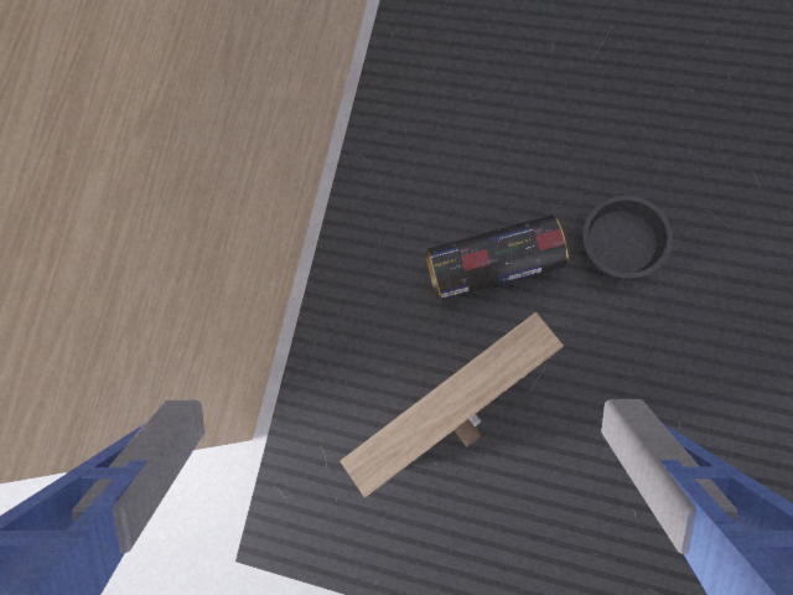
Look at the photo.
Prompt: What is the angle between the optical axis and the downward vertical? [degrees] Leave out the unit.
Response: 13

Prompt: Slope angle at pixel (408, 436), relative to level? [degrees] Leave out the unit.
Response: 0

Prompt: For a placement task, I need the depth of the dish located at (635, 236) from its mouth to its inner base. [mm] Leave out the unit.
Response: 20

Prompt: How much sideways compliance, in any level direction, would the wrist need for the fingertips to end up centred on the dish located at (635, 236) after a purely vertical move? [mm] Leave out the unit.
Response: 234

